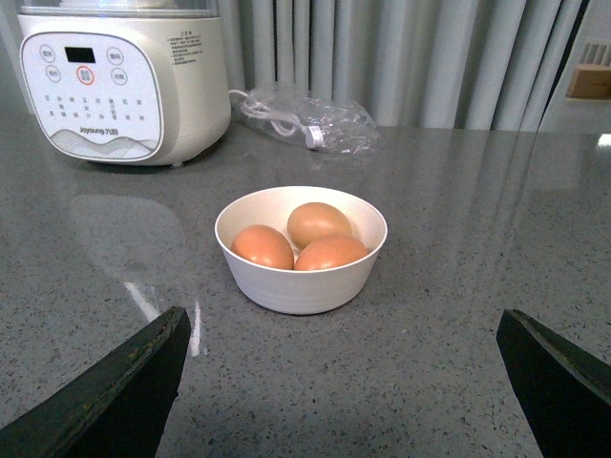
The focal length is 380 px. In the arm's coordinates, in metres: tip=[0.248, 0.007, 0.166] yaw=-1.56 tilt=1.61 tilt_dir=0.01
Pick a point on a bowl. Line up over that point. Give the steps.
Bowl: at (287, 291)
Going straight down, the gripper lands: below the picture
Offset right in the picture ≈ -0.021 m
Offset up in the picture ≈ 0.111 m
Picture right, in the arm's axes = (cos(yaw), sin(yaw)) = (cos(-1.56), sin(-1.56)) = (0.011, -1.000)
Picture up, in the arm's axes = (-sin(yaw), cos(yaw)) = (1.000, 0.011)
Move = offset right × picture right + offset up × picture up = -0.021 × (0.011, -1.000) + 0.111 × (1.000, 0.011) = (0.111, 0.022) m
New position = tip + move = (0.248, 0.007) + (0.111, 0.022) = (0.359, 0.029) m
Distance to move = √(0.111² + 0.022²) = 0.113 m
Already lined up (within 0.02 m)? 0.113 ≥ 0.02, so no
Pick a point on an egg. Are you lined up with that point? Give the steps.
Egg: at (260, 243)
Going straight down, the gripper lands: below the picture
Offset right in the picture ≈ -0.040 m
Offset up in the picture ≈ 0.143 m
Picture right, in the arm's axes = (cos(yaw), sin(yaw)) = (cos(-1.56), sin(-1.56)) = (0.011, -1.000)
Picture up, in the arm's axes = (-sin(yaw), cos(yaw)) = (1.000, 0.011)
Move = offset right × picture right + offset up × picture up = -0.040 × (0.011, -1.000) + 0.143 × (1.000, 0.011) = (0.143, 0.042) m
New position = tip + move = (0.248, 0.007) + (0.143, 0.042) = (0.391, 0.049) m
Distance to move = √(0.143² + 0.042²) = 0.149 m
Lined up (within 0.02 m)? 0.149 ≥ 0.02, so no
